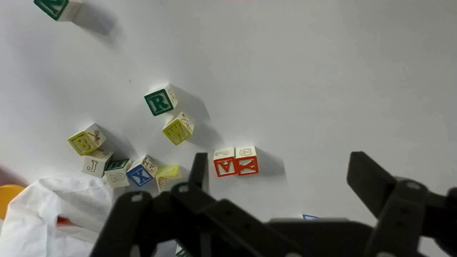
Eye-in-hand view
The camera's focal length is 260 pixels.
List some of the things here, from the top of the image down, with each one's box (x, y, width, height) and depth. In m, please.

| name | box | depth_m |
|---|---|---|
| alphabet block | [144, 84, 34, 32] | 0.341 |
| alphabet block | [162, 112, 32, 33] | 0.359 |
| alphabet block | [68, 124, 38, 32] | 0.360 |
| alphabet block | [235, 146, 24, 30] | 0.384 |
| alphabet block | [214, 147, 24, 30] | 0.382 |
| alphabet block | [82, 148, 31, 30] | 0.374 |
| alphabet block | [126, 155, 31, 32] | 0.380 |
| alphabet block | [105, 159, 27, 29] | 0.379 |
| alphabet block | [156, 165, 25, 27] | 0.395 |
| white plastic bag | [0, 176, 114, 81] | 0.357 |
| orange round object | [0, 185, 25, 35] | 0.410 |

